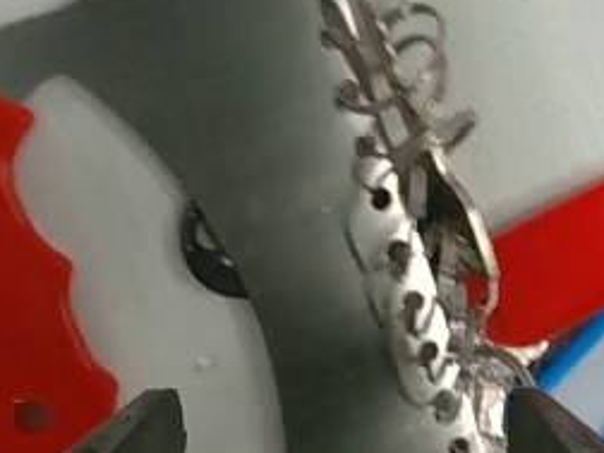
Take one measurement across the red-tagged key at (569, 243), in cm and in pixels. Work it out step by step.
Real size ≈ 2.3 cm
Edges: (550, 206), (603, 308)
Apparent size = √((603 - 550)² + (308 - 206)²) = 115 px
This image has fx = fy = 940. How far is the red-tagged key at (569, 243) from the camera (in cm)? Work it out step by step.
Distance = focal length × real size / apparent size = 940 × 2.3 / 115 = 18.8 cm
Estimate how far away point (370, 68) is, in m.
0.170
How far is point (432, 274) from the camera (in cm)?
17.5
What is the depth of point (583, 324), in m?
0.185
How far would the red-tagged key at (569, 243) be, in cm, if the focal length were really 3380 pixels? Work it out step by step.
Distance = focal length × real size / apparent size = 3380 × 2.3 / 115 = 67.6 cm
